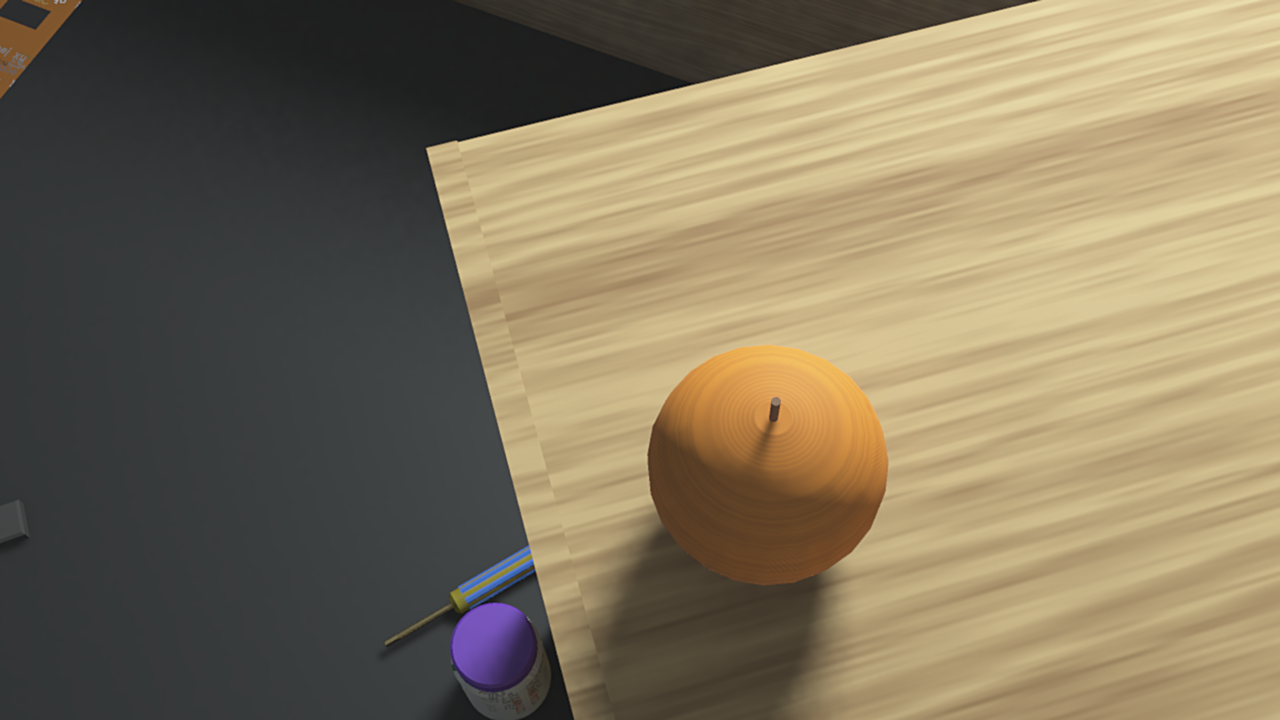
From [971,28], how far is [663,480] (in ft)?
0.755

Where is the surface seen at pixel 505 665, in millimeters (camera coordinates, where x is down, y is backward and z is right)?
(198, -873, -87)

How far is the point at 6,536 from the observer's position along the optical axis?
1.010 metres

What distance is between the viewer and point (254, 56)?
1232 millimetres

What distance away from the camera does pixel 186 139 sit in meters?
1.190

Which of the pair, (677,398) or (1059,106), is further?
(1059,106)

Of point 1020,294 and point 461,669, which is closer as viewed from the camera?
point 1020,294

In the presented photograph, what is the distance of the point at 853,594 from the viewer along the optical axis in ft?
1.299

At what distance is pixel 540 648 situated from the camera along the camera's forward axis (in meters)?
0.897

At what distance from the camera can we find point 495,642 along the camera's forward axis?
880 mm

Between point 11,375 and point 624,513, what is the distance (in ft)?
2.771

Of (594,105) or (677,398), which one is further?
(594,105)

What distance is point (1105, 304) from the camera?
1.438ft

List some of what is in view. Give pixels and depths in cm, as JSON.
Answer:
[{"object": "jar", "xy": [500, 661], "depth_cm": 87.4}]

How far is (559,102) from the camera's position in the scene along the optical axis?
1.199 metres

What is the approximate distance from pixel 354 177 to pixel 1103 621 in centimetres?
89.7

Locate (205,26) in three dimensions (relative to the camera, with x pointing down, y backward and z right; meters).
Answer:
(-0.310, -1.250, -0.404)

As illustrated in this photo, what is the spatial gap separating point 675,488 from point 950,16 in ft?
2.435
